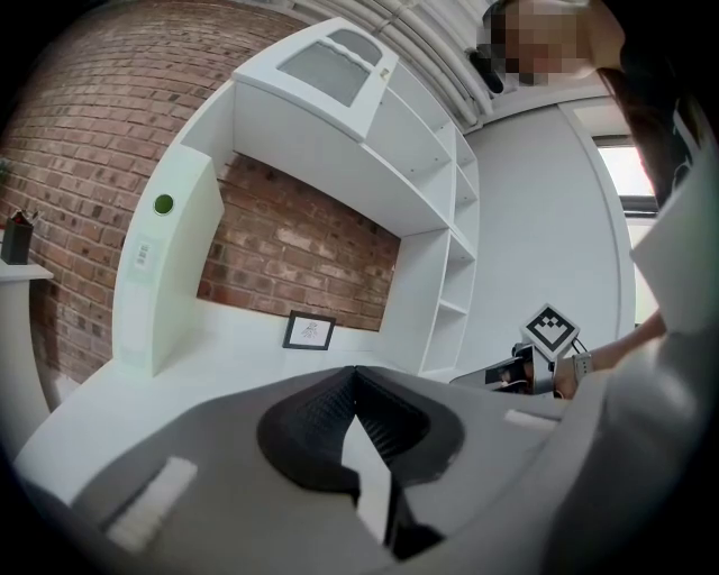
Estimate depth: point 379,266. ~77.7 cm
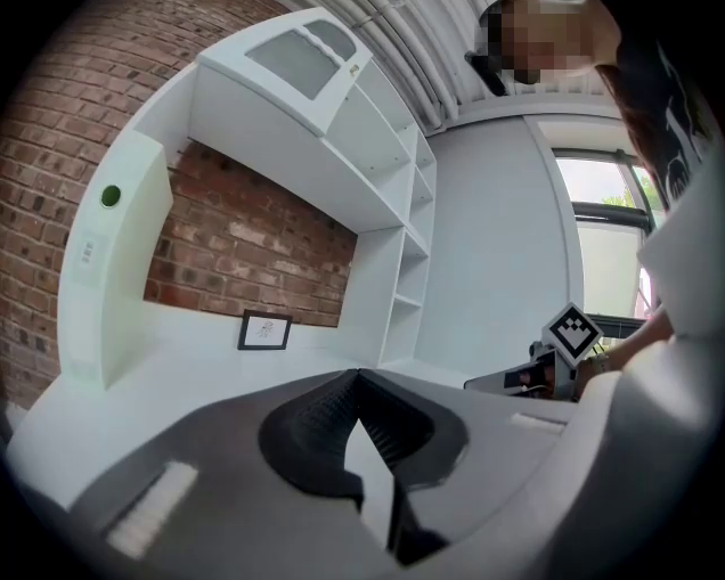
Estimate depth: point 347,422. ~9.3 cm
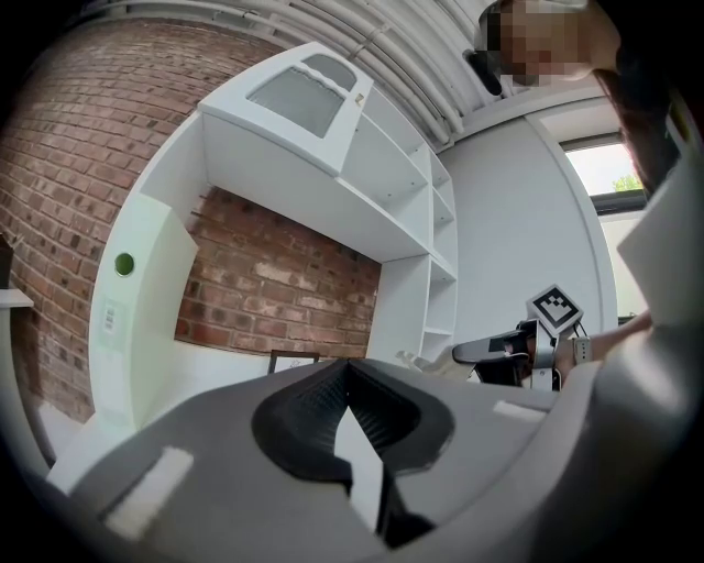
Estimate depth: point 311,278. ~61.1 cm
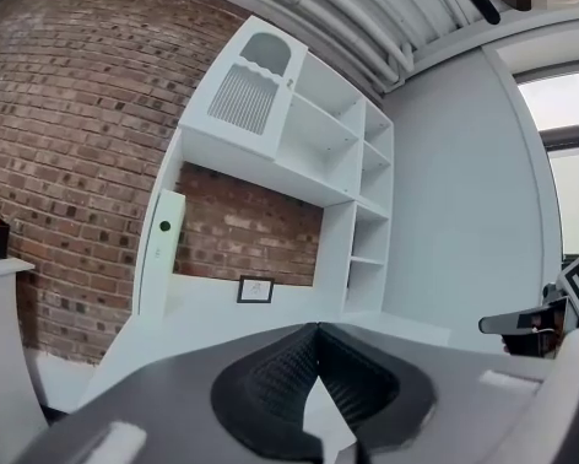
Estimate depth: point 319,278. ~89.1 cm
